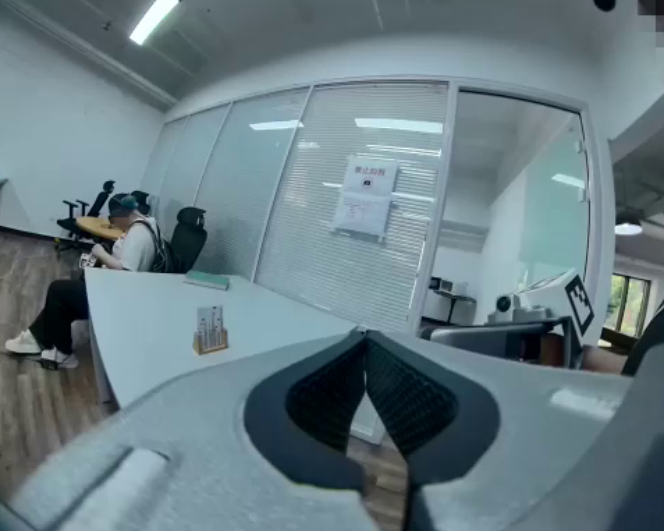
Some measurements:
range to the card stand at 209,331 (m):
0.64
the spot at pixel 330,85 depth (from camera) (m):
1.35
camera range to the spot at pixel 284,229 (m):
1.47
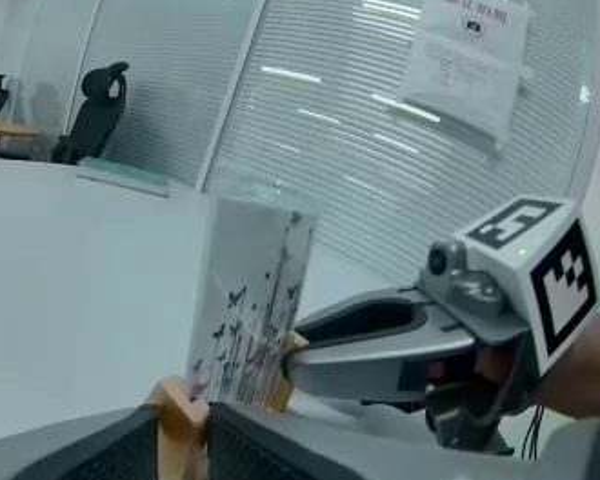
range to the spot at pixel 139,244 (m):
0.35
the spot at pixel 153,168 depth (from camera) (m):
1.07
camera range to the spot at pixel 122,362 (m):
0.16
